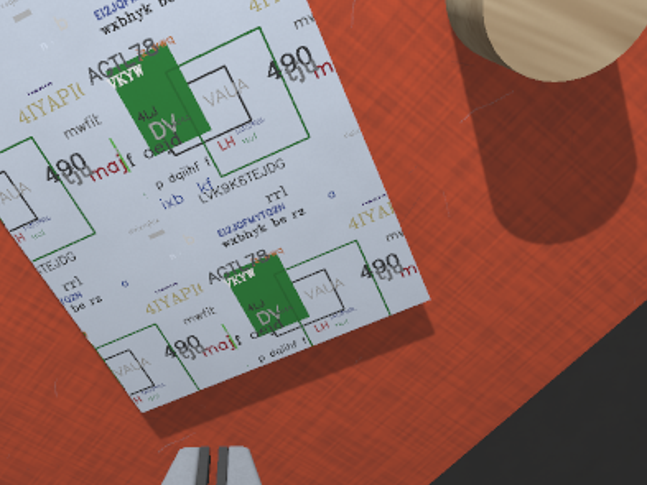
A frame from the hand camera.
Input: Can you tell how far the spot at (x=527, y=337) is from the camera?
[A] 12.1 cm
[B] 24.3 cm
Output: B
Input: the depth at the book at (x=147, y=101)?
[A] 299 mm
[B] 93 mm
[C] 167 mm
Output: C
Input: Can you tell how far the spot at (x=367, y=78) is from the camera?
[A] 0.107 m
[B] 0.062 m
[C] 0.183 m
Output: C
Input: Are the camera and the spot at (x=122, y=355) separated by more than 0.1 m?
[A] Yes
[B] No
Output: A
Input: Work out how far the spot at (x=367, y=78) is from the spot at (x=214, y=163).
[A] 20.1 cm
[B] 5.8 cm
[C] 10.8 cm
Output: B
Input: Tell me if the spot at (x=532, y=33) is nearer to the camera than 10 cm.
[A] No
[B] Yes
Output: A
